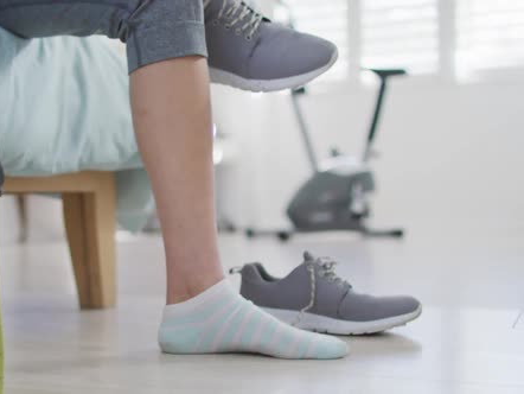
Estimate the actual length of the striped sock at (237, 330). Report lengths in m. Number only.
0.23
